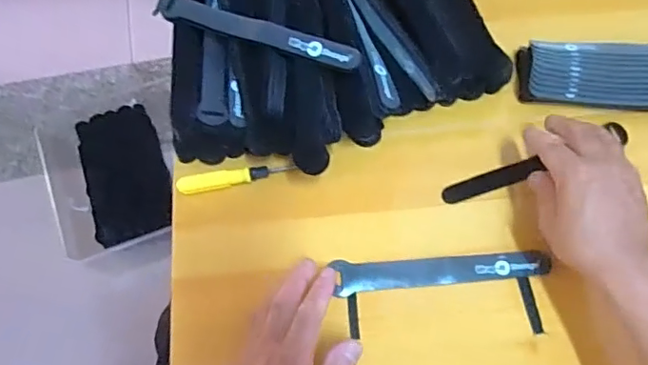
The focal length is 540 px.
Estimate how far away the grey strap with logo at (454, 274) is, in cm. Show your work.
Opposite edges: (338, 280), (550, 270)
True size ≈ 19.1 cm
Size in the image = √((550 − 338)² + (280 − 270)²) = 212 px
Depth = focal length × true size ÷ size in the image = 540 × 19.1 ÷ 212 = 48.7 cm
